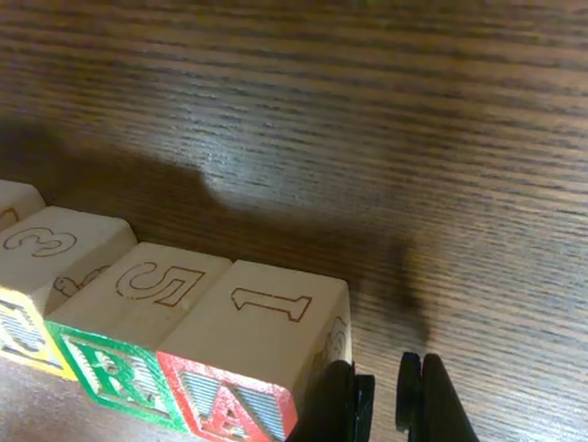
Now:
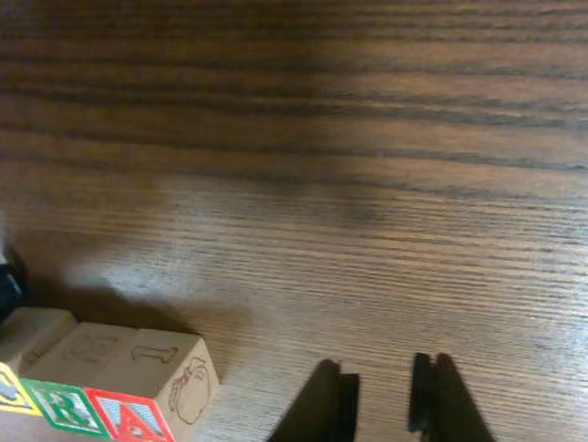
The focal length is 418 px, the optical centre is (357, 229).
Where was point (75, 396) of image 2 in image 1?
[137, 362]
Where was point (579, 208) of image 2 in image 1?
out of view
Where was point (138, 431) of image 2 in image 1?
[238, 430]
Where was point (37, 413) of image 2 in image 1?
[70, 376]
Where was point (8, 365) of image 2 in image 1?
[30, 298]
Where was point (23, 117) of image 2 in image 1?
out of view
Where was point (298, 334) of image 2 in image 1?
[545, 297]
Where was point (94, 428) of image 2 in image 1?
[160, 413]
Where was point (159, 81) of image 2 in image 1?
out of view
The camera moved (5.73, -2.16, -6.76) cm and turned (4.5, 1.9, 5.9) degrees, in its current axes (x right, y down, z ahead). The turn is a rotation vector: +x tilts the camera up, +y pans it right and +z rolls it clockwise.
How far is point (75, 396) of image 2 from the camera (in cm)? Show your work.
In image 1: (137, 362)
Lens distortion: small
Without the rotation = (137, 362) rotated by (-4.5, -1.9, -5.9) degrees = (129, 426)
Shift in x = 129 - 75 = 54 px
Pixels from centre = 129 - 357 = -228 px
Depth = (focal length * move right - pixels from centre * move ahead) / shift = (418 * 5.73 - (-228) * (-6.76)) / 54 = (2395.14 - 1541.28) / 54 = 853.86 / 54 = 15.8 cm
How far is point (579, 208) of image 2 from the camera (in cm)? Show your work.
In image 1: out of view, so can't triangulate
Depth by eye ≈ 10.3 cm
